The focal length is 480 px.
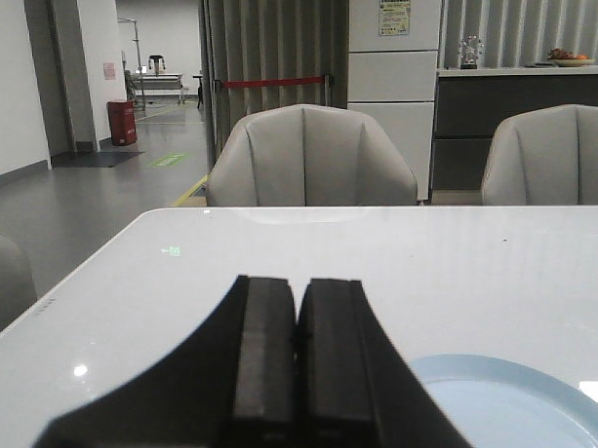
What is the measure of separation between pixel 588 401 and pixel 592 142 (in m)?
0.861

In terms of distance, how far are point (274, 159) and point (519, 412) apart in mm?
875

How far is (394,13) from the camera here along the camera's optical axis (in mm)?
2969

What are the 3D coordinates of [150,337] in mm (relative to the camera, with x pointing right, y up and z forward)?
(-154, -118, 506)

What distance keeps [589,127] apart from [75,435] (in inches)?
48.41

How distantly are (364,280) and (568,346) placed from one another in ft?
0.769

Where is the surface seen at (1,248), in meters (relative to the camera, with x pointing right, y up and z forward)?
(-0.452, -0.037, 0.736)

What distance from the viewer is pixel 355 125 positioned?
1.177 metres

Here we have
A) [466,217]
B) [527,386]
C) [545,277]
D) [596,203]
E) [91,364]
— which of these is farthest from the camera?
[596,203]

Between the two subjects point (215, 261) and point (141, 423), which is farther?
point (215, 261)

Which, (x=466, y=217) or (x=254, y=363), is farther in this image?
(x=466, y=217)

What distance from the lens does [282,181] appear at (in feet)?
3.872

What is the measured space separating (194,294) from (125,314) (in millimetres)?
82

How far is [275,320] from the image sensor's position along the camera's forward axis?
0.318 feet

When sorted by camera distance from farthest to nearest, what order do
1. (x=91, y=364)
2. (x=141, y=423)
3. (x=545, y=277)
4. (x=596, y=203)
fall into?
(x=596, y=203), (x=545, y=277), (x=91, y=364), (x=141, y=423)

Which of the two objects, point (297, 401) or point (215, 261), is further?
point (215, 261)

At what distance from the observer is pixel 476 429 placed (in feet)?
1.219

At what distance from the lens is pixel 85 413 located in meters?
0.066

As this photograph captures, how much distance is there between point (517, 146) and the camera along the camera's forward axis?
1048 mm

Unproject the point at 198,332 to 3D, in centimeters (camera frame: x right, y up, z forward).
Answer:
(-1.9, -2.0, 9.0)

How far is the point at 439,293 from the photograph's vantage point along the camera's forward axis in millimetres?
583

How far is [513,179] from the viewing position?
1.029 m
